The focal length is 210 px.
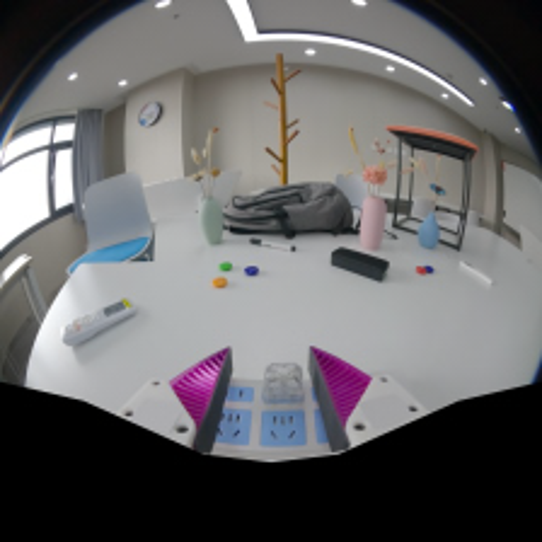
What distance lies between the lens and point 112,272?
48.1cm

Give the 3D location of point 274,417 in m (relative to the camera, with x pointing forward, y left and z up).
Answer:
(0.148, -0.003, -0.125)

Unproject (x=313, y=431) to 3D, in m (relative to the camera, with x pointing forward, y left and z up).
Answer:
(0.132, -0.034, -0.133)

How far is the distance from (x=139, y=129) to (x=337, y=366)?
125.69 inches

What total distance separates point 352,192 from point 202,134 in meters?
2.154

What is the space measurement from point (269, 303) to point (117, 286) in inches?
14.64

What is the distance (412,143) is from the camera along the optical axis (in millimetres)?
685

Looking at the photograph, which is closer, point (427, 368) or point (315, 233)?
point (427, 368)

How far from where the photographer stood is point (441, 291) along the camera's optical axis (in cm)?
35.5

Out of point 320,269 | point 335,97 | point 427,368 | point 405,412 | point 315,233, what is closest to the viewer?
point 405,412

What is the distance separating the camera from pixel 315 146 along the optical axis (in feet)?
7.761

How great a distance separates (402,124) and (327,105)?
3.807 ft

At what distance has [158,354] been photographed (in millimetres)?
242

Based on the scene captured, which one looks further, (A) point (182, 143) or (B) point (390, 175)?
(B) point (390, 175)

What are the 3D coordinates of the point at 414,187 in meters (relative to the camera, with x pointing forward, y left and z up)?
(2.442, -2.153, 1.239)

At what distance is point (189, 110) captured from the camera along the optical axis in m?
2.025

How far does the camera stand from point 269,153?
107.8 cm

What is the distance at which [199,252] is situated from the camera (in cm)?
58.9

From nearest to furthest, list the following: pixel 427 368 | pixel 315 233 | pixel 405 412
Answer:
pixel 405 412 → pixel 427 368 → pixel 315 233

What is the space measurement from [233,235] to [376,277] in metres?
0.490

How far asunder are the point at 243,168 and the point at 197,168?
680mm

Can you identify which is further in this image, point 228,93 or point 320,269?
point 228,93

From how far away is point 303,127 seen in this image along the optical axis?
2251 millimetres
